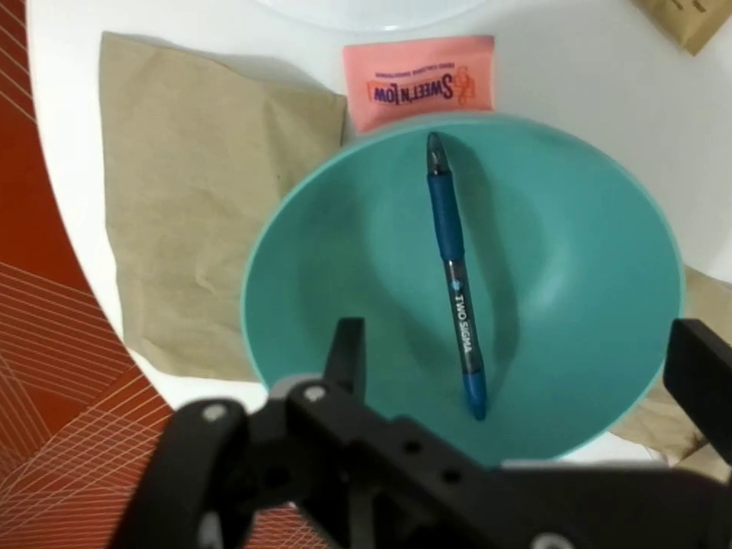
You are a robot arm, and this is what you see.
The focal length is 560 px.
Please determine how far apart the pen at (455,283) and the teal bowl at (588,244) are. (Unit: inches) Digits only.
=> 2.5
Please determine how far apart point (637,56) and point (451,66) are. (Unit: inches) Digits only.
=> 3.0
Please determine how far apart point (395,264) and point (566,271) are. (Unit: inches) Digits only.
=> 3.3
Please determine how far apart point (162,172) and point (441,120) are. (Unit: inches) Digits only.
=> 5.6
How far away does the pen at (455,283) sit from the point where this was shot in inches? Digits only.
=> 10.2
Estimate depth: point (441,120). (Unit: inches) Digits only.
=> 7.1
